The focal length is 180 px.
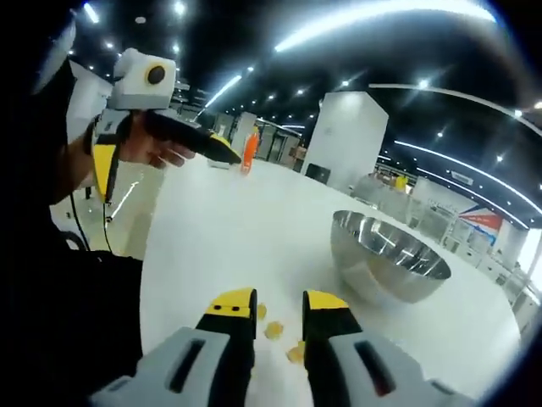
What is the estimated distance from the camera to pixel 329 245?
38.3 cm

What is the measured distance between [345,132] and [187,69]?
15.566 ft

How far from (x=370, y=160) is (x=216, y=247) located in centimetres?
358.9

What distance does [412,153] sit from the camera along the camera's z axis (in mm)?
4352

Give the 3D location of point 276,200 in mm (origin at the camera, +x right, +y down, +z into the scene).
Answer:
(-8, -16, 588)

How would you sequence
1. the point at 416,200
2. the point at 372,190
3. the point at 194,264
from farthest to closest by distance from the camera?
the point at 372,190, the point at 416,200, the point at 194,264

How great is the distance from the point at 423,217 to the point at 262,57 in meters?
3.993

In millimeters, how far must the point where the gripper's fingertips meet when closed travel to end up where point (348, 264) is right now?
90

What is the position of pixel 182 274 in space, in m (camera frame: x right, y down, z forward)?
(-0.112, 0.080, 0.175)

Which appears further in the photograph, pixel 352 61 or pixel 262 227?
pixel 352 61

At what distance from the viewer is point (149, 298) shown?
0.402ft

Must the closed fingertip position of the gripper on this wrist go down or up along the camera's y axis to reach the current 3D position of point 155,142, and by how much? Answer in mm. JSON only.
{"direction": "up", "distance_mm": 142}

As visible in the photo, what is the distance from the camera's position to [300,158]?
4048 millimetres

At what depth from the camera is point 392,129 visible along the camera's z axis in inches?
147.10

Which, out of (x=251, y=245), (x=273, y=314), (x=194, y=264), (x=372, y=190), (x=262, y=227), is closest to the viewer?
(x=273, y=314)

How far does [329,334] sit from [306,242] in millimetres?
302

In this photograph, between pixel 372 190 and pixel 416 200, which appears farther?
pixel 372 190

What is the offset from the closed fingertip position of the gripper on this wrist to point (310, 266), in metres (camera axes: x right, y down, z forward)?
(0.041, 0.046, 0.153)

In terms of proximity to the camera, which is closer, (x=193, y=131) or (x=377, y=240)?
(x=193, y=131)

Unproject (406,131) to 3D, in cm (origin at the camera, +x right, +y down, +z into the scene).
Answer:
(326.0, -188.5, 344.4)

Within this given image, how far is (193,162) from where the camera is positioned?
78.3cm

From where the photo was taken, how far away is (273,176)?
1.055 m

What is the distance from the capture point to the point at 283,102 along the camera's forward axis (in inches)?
191.18

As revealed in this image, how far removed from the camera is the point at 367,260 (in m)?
0.158

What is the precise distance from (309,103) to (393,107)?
7.682 ft

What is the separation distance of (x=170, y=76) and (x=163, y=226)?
22.0cm

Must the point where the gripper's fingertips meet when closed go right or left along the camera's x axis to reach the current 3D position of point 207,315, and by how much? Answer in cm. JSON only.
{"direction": "left", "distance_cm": 4.4}
